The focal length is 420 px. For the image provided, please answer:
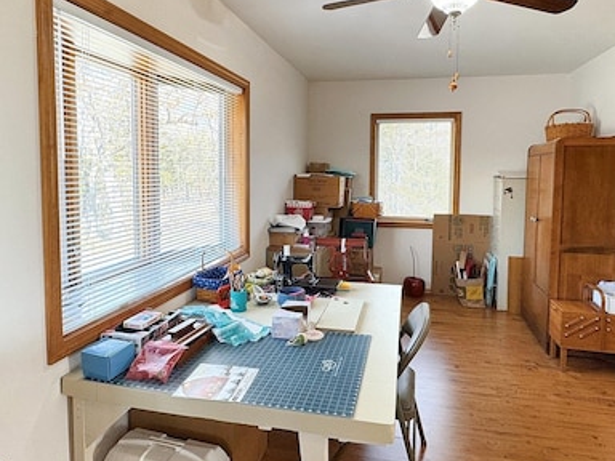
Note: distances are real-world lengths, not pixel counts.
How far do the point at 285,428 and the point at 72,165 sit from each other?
1.19 m

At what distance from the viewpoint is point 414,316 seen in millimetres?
2188

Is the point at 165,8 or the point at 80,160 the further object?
the point at 165,8

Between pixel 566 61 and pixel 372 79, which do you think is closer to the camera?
pixel 566 61

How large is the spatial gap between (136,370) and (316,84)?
4.00m

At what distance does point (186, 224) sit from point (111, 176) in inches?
27.0

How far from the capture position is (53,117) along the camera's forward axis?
1404mm

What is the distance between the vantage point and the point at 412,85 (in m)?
4.54

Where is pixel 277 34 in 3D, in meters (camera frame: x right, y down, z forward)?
(-0.22, -1.50, 3.08)

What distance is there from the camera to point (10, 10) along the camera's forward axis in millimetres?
1244

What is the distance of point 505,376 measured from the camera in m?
2.96

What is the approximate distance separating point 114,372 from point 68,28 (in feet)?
4.10

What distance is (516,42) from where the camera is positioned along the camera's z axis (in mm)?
3189

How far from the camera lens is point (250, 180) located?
311 cm

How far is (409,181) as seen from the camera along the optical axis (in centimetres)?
479

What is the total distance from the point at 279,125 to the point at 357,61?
3.20 feet

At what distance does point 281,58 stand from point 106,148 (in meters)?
2.37

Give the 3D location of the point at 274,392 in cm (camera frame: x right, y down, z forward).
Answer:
(-10, 52, 142)

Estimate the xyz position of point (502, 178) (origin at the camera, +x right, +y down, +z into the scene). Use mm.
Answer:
(1973, -543, 4145)

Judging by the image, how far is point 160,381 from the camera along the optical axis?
1516mm

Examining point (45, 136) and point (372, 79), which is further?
point (372, 79)

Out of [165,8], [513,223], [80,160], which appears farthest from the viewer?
[513,223]

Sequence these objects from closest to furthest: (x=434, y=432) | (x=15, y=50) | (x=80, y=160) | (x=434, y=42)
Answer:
(x=15, y=50) < (x=80, y=160) < (x=434, y=432) < (x=434, y=42)
